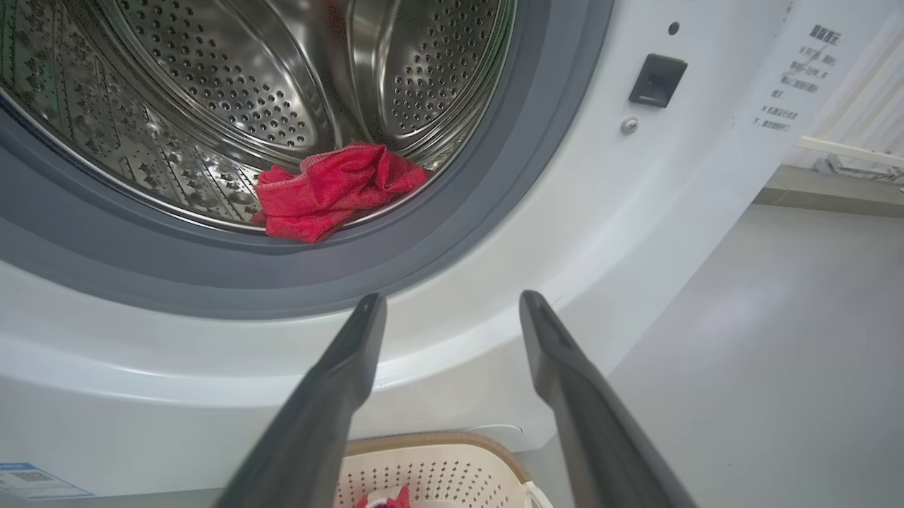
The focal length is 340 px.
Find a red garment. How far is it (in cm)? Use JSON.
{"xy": [331, 189], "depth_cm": 24.0}
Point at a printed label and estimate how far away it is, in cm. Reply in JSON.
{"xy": [799, 77], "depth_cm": 14.8}
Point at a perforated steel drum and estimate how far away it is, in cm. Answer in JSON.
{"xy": [233, 91], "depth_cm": 43.7}
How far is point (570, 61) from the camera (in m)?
0.143
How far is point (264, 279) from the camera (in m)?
0.209
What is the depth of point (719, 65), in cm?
15.2
